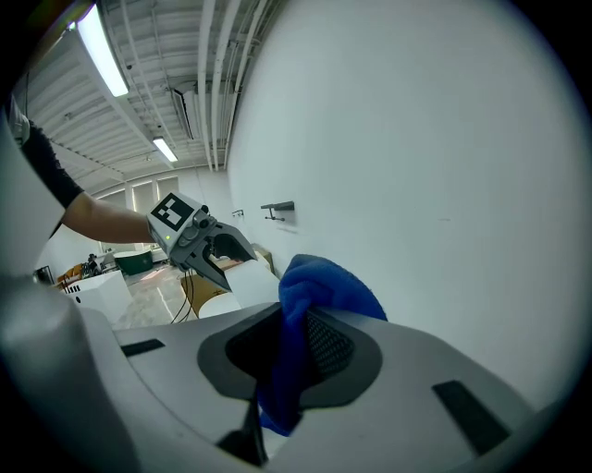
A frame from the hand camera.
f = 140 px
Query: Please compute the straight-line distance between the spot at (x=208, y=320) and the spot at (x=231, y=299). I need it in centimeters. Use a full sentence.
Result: Measured point to point, the spot at (x=208, y=320) and the spot at (x=231, y=299) are 115.7 centimeters apart.
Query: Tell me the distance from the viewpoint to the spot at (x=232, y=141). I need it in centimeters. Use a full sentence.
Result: From where the picture was taken, the spot at (x=232, y=141) is about 223.4 centimeters away.
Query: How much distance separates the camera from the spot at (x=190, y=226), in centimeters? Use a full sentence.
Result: The estimated depth of the spot at (x=190, y=226) from the camera is 20.1 centimeters.
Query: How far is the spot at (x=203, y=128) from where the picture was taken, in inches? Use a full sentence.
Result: From where the picture was taken, the spot at (x=203, y=128) is about 66.6 inches away.
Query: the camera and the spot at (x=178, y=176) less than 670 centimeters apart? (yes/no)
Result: Yes
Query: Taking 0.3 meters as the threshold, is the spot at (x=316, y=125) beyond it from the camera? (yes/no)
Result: Yes
